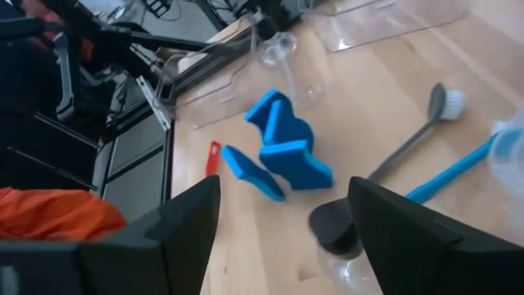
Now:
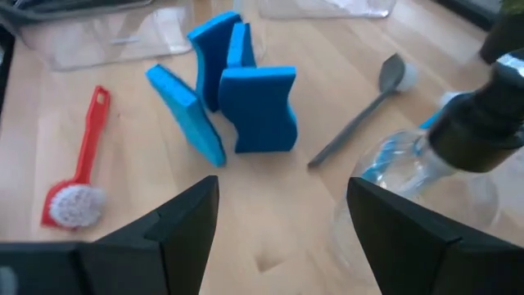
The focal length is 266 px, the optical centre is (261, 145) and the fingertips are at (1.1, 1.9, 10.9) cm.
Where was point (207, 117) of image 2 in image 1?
[264, 171]
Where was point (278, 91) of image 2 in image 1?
[297, 157]
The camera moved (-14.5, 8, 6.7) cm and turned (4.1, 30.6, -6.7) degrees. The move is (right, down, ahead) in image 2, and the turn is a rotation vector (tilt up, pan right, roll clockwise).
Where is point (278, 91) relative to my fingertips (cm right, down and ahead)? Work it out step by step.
Same point in image 1: (297, 157)
Lens distortion: small
With the camera's turn undone = (297, 157) rotated by (-4.1, -30.6, 6.7) degrees = (146, 174)
Disparity in x = 146 - 278 = -132 px
Pixels from centre = 146 - 261 = -115 px
Depth = (focal length * move right - pixels from centre * move ahead) / disparity = (266 * (-14.5) - (-115) * 6.7) / (-132) = (-3857 - (-770.5)) / (-132) = -3086.5 / (-132) = 23.4 cm
Right of the camera = (x - centre x) * depth / focal length = (278 - 261) * 23.4 / 266 = 1.5 cm
Down from the camera = (y - centre y) * depth / focal length = (91 - 145) * 23.4 / 266 = -4.8 cm
Offset = (right, down, depth) - fingertips = (1.5, -4.8, 23.4) - (1.1, 1.9, 10.9) = (0.4, -6.7, 12.5) cm
Between the fingers? no
